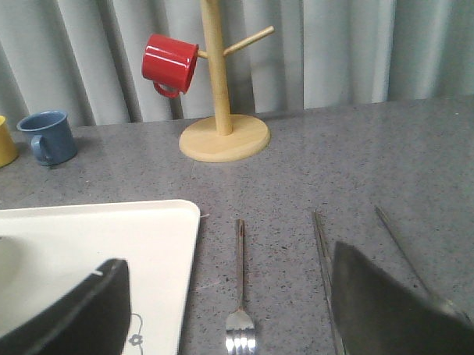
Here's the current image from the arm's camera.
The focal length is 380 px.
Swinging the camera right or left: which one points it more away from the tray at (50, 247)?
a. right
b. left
a
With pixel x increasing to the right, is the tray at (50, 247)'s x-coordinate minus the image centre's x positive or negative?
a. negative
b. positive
a
